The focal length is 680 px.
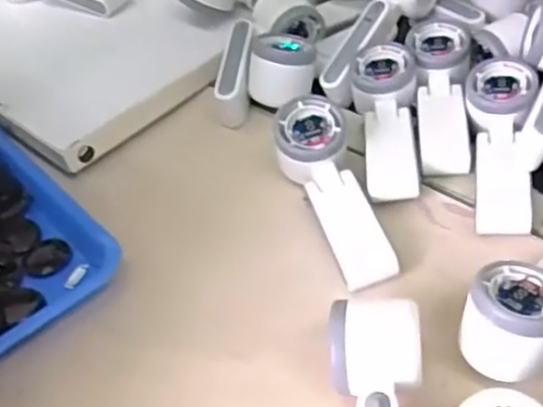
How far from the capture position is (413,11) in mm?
651

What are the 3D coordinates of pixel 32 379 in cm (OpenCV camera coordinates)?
(-16.2, 12.0, 47.8)

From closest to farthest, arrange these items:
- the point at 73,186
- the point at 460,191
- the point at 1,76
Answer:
1. the point at 460,191
2. the point at 73,186
3. the point at 1,76

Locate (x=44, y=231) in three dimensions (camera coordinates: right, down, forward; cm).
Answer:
(-18.7, 2.3, 58.3)

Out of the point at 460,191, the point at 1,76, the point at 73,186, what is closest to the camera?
the point at 460,191

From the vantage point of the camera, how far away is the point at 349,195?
0.517 metres

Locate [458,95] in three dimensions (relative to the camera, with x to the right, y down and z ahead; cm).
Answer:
(16.5, -9.5, 58.8)

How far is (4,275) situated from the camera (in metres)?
0.557

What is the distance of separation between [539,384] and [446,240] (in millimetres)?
135

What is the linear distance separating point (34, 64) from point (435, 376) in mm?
548

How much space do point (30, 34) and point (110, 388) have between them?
486mm

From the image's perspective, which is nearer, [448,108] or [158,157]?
[448,108]

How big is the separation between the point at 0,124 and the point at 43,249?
15.2 centimetres

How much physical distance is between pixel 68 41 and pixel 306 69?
12.62 inches

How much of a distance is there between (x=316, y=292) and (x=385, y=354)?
0.097 m

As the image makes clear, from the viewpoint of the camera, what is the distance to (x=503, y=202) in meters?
0.487

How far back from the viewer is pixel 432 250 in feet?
1.614

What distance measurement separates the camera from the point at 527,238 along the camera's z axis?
1.574 ft

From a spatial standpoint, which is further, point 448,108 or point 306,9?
point 306,9

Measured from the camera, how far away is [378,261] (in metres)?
0.478

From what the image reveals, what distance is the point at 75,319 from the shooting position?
0.506 meters

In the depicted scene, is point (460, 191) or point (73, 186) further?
point (73, 186)

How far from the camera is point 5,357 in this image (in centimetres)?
48.4
